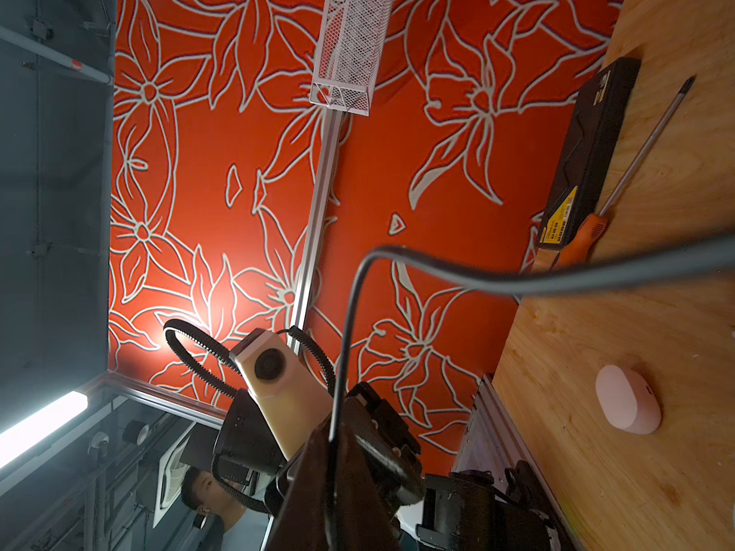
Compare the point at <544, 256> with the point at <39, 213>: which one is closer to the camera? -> The point at <544, 256>
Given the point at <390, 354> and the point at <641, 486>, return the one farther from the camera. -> The point at <390, 354>
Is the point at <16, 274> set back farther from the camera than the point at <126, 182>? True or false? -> True
